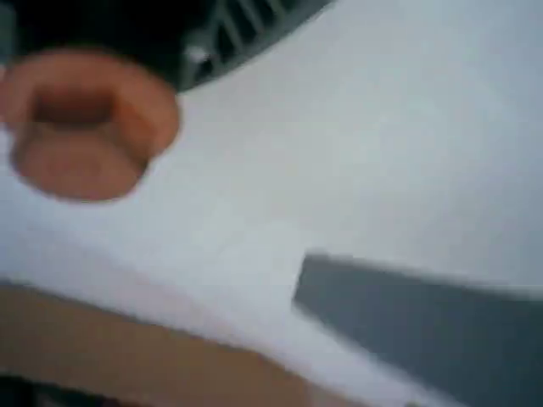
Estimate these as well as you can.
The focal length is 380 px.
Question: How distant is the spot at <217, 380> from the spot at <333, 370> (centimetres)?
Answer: 7.2 centimetres

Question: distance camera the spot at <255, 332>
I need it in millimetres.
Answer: 260 millimetres

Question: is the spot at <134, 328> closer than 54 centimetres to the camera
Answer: Yes

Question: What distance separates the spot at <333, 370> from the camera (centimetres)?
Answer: 24.1 centimetres

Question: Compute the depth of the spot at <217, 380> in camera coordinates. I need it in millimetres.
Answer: 238 millimetres

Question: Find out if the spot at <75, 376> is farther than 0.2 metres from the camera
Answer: Yes

